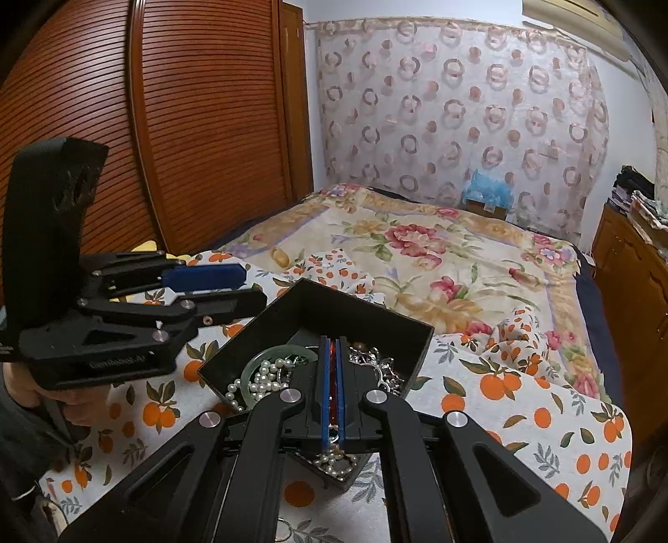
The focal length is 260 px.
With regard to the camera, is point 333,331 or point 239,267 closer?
point 239,267

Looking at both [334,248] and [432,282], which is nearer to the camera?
[432,282]

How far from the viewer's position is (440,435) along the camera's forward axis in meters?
0.064

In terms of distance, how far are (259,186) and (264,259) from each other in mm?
492

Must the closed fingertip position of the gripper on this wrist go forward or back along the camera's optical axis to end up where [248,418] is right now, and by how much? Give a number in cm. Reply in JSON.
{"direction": "back", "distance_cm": 6.1}

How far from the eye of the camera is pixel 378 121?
168.8 cm

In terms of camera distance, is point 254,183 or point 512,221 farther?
point 512,221

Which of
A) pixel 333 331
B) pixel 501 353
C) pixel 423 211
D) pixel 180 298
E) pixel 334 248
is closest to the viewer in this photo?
pixel 180 298

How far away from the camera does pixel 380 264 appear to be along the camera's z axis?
0.837m

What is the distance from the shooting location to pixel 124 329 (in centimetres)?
8.1

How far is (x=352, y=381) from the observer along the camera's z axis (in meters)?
0.088

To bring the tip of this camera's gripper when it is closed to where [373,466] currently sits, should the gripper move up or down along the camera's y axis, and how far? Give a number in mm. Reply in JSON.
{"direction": "down", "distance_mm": 98}

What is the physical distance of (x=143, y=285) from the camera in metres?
0.140

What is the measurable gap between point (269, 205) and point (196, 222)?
0.423 meters

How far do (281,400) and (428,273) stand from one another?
0.785m

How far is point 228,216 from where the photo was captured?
1.015 m

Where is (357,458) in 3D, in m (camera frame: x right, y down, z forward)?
(0.017, 0.126, 0.152)

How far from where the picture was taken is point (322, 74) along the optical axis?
163.2cm

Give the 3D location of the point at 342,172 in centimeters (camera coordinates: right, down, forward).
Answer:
(8.6, -95.5, 211.8)

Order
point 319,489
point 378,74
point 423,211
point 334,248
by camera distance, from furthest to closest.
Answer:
point 378,74 → point 423,211 → point 334,248 → point 319,489

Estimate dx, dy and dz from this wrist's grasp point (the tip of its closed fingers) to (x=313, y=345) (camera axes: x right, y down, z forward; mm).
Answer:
(-19, 25, 113)

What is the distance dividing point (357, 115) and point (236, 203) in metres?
1.360

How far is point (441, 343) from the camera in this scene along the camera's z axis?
231mm

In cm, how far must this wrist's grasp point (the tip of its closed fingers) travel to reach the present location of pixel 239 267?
9.2

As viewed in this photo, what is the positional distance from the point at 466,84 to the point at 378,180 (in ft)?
3.586

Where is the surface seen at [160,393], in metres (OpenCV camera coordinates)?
(-0.173, 0.113, 0.198)

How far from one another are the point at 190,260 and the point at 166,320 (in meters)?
0.342
